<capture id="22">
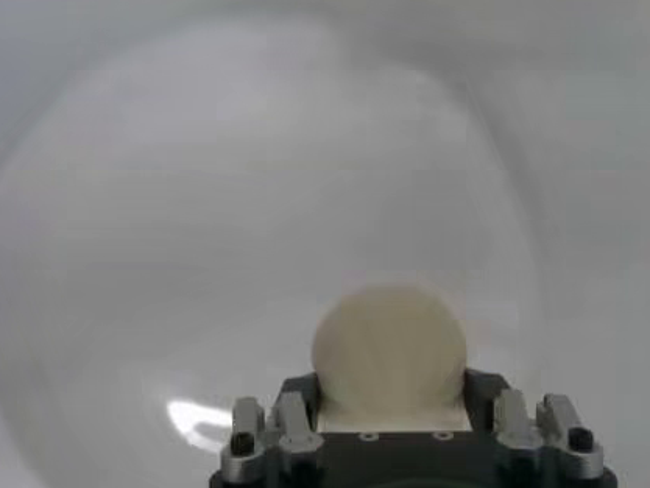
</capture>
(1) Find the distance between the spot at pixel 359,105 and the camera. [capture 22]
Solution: 30.9 cm.
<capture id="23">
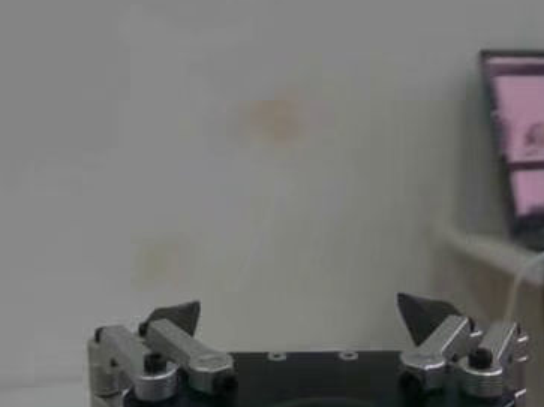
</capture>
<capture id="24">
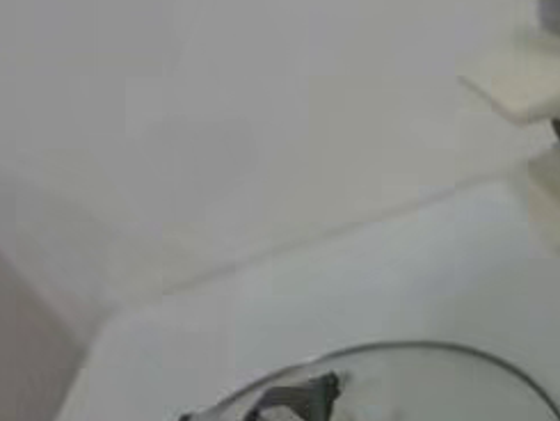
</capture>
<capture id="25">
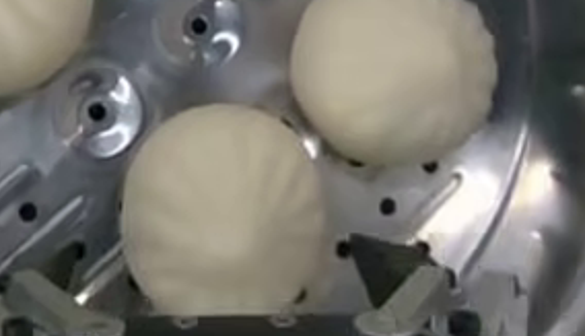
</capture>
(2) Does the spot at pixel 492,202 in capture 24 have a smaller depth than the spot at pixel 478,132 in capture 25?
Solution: No.
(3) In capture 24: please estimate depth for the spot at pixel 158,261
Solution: 70.9 cm.
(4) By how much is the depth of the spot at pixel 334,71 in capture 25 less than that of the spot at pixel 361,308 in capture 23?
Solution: 48.0 cm.
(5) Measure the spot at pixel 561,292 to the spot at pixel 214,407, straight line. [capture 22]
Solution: 23.3 cm.
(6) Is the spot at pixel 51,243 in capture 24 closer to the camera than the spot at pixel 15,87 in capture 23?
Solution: No.
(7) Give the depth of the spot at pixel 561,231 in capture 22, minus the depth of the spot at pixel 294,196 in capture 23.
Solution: -34.3 cm.
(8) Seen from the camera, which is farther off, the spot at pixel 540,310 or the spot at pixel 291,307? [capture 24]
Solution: The spot at pixel 291,307.
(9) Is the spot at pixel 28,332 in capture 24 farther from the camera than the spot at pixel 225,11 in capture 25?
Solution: Yes.
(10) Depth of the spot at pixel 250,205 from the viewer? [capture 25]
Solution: 21.3 cm.
